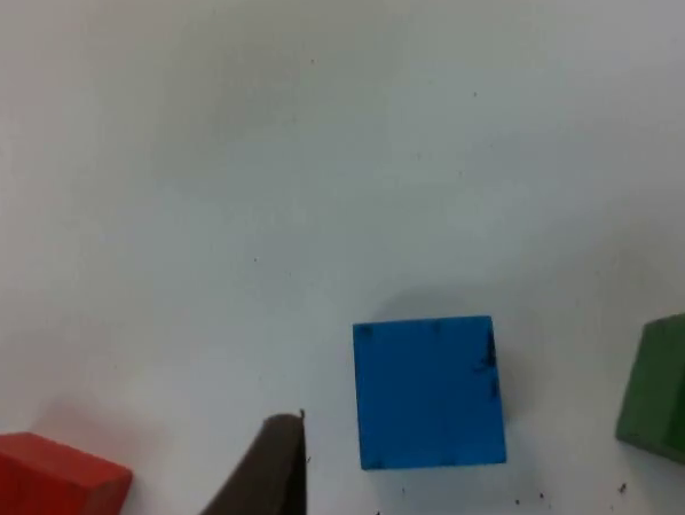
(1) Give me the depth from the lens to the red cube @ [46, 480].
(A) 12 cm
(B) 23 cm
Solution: B
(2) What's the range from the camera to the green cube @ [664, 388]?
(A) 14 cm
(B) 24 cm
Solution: B
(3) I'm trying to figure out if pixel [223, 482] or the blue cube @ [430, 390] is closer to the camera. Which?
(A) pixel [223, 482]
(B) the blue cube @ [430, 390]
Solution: B
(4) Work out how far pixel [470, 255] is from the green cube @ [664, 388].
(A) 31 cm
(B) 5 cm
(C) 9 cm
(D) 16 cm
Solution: C
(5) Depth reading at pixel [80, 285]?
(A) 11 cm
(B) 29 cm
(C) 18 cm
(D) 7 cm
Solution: B
